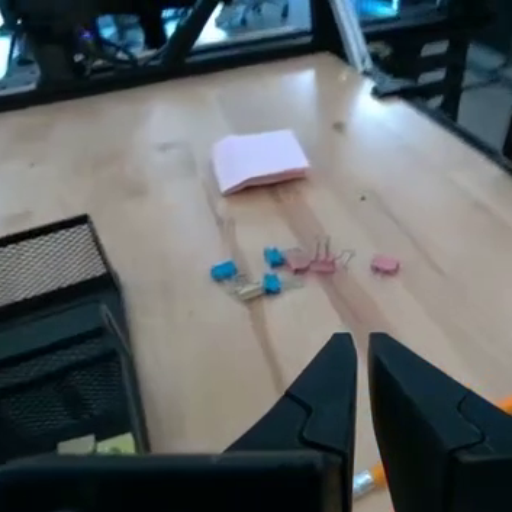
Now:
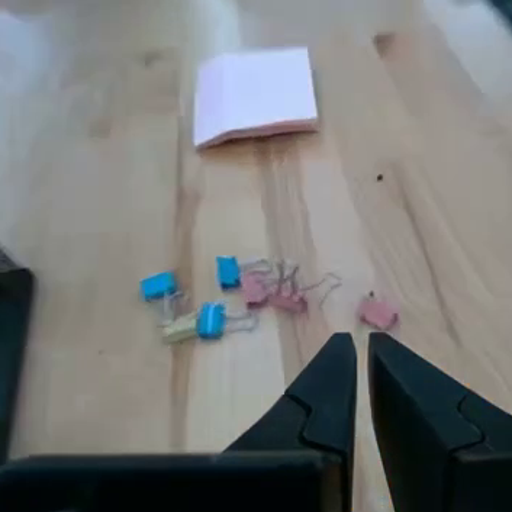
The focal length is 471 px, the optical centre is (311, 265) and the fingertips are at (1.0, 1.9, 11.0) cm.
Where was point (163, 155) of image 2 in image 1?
[195, 201]
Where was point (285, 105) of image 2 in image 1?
[285, 160]
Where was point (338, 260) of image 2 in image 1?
[348, 243]
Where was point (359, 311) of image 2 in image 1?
[372, 265]
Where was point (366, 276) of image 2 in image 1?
[370, 250]
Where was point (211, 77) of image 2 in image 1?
[224, 149]
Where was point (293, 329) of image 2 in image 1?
[331, 283]
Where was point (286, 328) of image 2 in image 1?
[326, 283]
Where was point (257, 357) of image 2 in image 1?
[311, 301]
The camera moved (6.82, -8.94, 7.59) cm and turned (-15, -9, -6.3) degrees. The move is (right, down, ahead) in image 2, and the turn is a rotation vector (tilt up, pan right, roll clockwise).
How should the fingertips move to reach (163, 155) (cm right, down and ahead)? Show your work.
Same point in image 1: (195, 201)
Lens distortion: small
Without the rotation = (195, 201) rotated by (15, 9, 6.3) degrees = (281, 62)
Shift in x = 281 - 163 = 118 px
Pixels from centre = 281 - 311 = -30 px
Depth = (focal length * move right - pixels from centre * move ahead) / shift = (471 * 6.82 - (-30) * 7.59) / 118 = (3212.22 - (-227.7)) / 118 = 3439.92 / 118 = 29.2 cm
Right of the camera = (x - centre x) * depth / focal length = (163 - 311) * 29.2 / 471 = -9.2 cm
Down from the camera = (y - centre y) * depth / focal length = (155 - 265) * 29.2 / 471 = -6.8 cm
From the fingertips = (right, down, depth) - fingertips = (-9.2, -6.8, 29.2) - (1.0, 1.9, 11.0) = (-10.2, -8.7, 18.2) cm
If I closed now, would that point be between the fingertips? no
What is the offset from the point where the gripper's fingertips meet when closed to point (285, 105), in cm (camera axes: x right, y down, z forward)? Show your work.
Same point in image 1: (285, 160)
Lens distortion: small
Without the rotation = (285, 160) rotated by (15, 9, 6.3) degrees = (381, 20)
Shift in x = 381 - 285 = 96 px
Pixels from centre = 381 - 311 = 70 px
Depth = (focal length * move right - pixels from centre * move ahead) / shift = (471 * 6.82 - 70 * 7.59) / 96 = (3212.22 - 531.3) / 96 = 2680.92 / 96 = 27.9 cm
Right of the camera = (x - centre x) * depth / focal length = (285 - 311) * 27.9 / 471 = -1.5 cm
Down from the camera = (y - centre y) * depth / focal length = (105 - 265) * 27.9 / 471 = -9.5 cm
From the fingertips = (right, down, depth) - fingertips = (-1.5, -9.5, 27.9) - (1.0, 1.9, 11.0) = (-2.5, -11.4, 16.9) cm
If I closed now, would that point be between the fingertips? no
